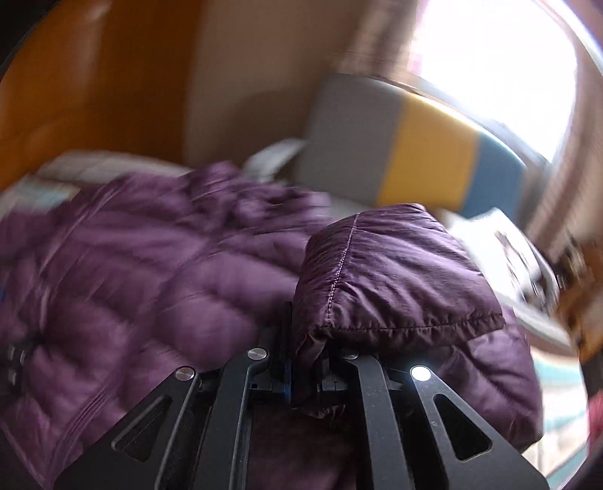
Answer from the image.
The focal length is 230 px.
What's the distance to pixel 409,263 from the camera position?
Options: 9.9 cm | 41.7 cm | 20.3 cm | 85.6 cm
9.9 cm
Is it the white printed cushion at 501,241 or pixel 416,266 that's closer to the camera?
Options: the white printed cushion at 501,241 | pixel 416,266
pixel 416,266
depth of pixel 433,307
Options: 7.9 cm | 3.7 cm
7.9 cm
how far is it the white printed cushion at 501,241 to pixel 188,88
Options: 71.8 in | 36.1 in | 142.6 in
71.8 in
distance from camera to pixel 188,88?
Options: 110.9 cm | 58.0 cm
110.9 cm
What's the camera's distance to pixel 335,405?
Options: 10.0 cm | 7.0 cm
7.0 cm
